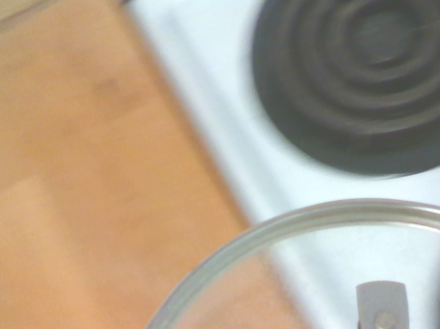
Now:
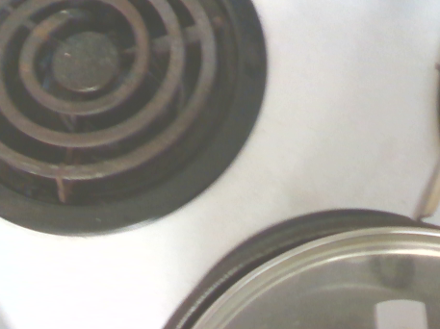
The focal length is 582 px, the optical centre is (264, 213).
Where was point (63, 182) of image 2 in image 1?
[358, 136]
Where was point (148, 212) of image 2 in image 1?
[429, 161]
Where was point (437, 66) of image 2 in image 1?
out of view
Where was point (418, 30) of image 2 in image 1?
out of view
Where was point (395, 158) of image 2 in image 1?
out of view
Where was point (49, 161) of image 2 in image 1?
[347, 117]
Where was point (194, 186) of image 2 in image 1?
out of view
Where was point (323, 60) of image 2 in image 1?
out of view
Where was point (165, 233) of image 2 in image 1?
out of view
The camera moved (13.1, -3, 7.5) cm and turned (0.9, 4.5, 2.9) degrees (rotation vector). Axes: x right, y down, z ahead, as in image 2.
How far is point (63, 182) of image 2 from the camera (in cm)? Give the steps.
Match in image 1: (358, 136)
Lens distortion: small
Corrected for the turn = (358, 136) rotated by (-0.9, -4.5, -2.9) degrees = (308, 142)
Disparity in x = 308 - 63 = 245 px
Pixels from centre = 308 - 264 = 44 px
Depth = (focal length * move right - pixels from centre * move ahead) / disparity = (582 * 13.1 - 44 * 7.5) / 245 = (7624.2 - 330) / 245 = 7294.2 / 245 = 29.8 cm
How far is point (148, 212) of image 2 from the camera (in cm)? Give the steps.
Match in image 1: (429, 161)
Lens distortion: small
Corrected for the turn = (429, 161) rotated by (-0.9, -4.5, -2.9) degrees = (378, 164)
Disparity in x = 378 - 148 = 230 px
Pixels from centre = 378 - 264 = 114 px
Depth = (focal length * move right - pixels from centre * move ahead) / disparity = (582 * 13.1 - 114 * 7.5) / 230 = (7624.2 - 855) / 230 = 6769.2 / 230 = 29.4 cm
